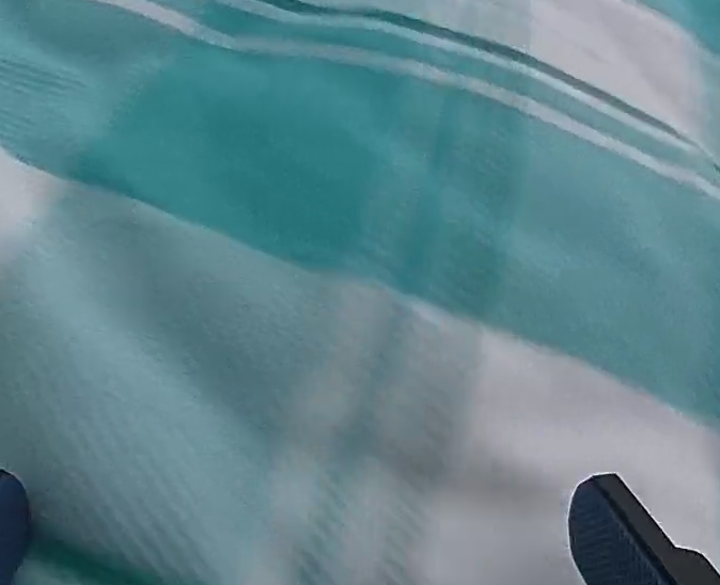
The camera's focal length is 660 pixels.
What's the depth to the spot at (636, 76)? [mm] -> approximately 201 millimeters
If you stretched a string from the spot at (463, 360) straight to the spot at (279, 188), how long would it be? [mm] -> approximately 57 millimeters
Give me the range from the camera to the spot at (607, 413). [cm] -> approximately 13.5 centimeters
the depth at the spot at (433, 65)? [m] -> approximately 0.180 meters
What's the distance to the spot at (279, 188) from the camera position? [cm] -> approximately 14.9 centimeters
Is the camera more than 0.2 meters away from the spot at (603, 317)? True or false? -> false
